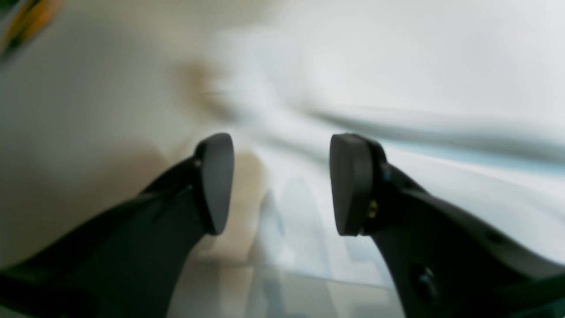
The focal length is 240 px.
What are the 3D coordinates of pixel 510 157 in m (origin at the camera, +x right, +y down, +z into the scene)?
(0.136, -0.003, 0.144)

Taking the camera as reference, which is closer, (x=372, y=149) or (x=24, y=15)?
(x=372, y=149)

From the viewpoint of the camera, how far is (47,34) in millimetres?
251

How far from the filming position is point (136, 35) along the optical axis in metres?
0.23

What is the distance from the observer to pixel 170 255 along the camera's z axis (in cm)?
7.4

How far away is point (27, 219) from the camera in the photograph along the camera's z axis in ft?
0.63

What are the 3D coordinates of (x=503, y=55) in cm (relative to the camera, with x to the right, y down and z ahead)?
(15.2, -7.4, 16.5)

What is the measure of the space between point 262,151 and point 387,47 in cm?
12.4

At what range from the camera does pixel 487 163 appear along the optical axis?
0.14 m

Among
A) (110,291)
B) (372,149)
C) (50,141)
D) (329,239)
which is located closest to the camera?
(110,291)

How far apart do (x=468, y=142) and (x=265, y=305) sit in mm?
162

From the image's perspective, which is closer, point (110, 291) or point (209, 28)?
point (110, 291)

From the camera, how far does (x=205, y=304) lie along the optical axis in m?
0.15

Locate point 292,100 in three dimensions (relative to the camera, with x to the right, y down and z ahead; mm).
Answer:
(4, -46, 181)

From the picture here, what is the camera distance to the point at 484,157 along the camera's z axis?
0.15 metres

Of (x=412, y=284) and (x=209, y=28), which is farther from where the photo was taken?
(x=209, y=28)

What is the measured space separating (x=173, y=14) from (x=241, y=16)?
7.1 cm

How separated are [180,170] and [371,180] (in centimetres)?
6.6

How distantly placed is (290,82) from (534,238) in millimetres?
178

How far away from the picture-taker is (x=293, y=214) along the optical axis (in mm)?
156

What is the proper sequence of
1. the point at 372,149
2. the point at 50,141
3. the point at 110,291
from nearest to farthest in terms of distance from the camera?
the point at 110,291 < the point at 372,149 < the point at 50,141

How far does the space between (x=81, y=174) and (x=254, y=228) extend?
155mm

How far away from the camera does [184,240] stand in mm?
81
